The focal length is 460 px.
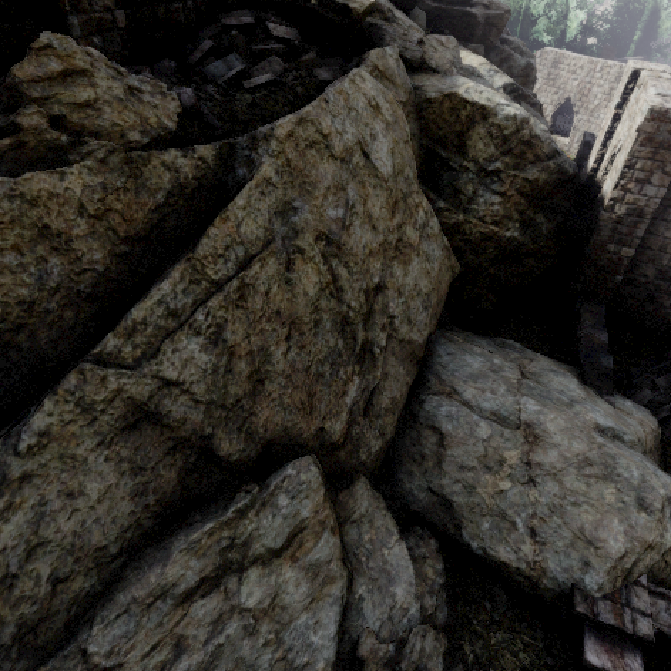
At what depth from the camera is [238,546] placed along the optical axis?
631cm

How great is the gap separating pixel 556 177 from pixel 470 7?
1046cm

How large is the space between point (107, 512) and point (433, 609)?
543 cm

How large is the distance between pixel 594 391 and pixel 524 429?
3.05m

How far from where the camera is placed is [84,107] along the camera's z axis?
590cm

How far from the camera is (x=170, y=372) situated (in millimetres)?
6011

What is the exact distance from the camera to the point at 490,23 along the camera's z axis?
1823 centimetres

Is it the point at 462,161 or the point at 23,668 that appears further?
the point at 462,161

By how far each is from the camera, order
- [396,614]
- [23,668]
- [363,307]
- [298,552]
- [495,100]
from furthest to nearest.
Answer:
[495,100] > [363,307] > [396,614] > [298,552] > [23,668]

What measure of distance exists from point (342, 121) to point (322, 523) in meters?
7.06

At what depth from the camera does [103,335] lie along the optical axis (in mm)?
5968

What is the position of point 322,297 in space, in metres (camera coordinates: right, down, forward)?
(-0.21, -0.71, 8.04)

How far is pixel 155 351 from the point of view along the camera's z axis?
235 inches

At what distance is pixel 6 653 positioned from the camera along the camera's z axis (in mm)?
4915

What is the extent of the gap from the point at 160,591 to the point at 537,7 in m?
46.4

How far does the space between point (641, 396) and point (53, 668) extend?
13944 mm

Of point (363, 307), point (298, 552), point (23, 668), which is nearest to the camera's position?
point (23, 668)

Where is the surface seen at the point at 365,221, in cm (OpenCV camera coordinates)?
(61, -231, 893)

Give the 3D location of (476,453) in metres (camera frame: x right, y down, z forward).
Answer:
(2.99, 2.44, 9.64)

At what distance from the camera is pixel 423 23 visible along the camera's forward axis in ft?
54.8

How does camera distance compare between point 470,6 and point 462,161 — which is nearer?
point 462,161

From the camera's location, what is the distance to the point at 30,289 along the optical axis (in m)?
5.52
